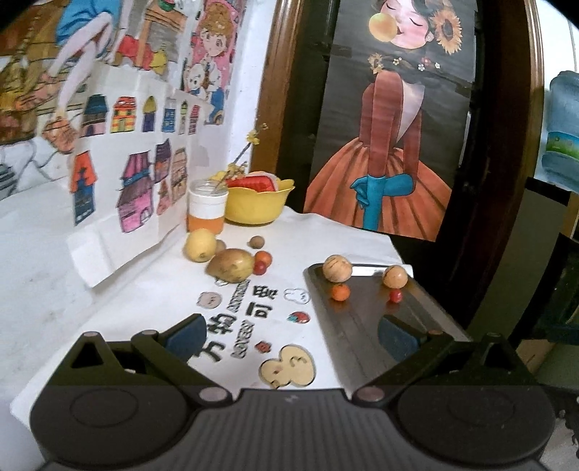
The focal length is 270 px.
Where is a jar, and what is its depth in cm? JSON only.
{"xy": [208, 198], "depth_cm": 50.2}
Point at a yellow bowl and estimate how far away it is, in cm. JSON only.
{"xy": [248, 207], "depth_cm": 59.1}
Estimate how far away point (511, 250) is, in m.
0.699
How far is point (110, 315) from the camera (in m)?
0.280
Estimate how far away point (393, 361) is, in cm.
30.0
